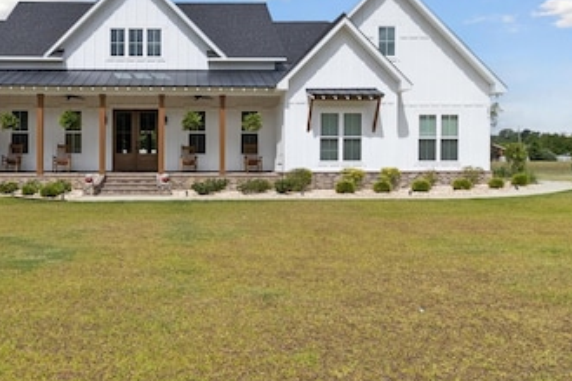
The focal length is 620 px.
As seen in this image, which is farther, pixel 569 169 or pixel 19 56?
pixel 569 169

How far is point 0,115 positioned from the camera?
23.8 meters

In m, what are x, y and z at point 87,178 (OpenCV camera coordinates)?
(-7.35, -0.47, 22.20)

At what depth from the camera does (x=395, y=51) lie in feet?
90.7

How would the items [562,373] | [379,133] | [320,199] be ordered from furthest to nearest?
1. [379,133]
2. [320,199]
3. [562,373]

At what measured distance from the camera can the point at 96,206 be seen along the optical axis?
18166 mm

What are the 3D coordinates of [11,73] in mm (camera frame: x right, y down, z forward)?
(-11393, -4888, 24420)

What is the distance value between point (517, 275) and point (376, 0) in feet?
68.3

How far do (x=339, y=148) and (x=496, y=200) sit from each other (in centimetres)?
662

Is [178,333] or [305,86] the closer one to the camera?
[178,333]

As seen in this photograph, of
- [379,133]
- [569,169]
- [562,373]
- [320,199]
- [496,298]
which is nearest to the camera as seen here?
[562,373]

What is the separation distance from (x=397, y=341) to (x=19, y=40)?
26.1 m

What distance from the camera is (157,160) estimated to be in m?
26.2

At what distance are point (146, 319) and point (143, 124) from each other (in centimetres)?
2146

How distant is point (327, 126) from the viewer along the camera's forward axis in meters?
25.7

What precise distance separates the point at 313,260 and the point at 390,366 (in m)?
4.70

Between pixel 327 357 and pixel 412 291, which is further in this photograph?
pixel 412 291

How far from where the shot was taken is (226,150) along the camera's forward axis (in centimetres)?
2714

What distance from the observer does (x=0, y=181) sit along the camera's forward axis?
2256cm

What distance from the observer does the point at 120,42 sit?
2559cm

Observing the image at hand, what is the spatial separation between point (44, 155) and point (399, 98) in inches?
591

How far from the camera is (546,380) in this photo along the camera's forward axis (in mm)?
4822

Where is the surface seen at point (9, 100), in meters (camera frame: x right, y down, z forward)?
(-11.69, -3.87, 24.87)
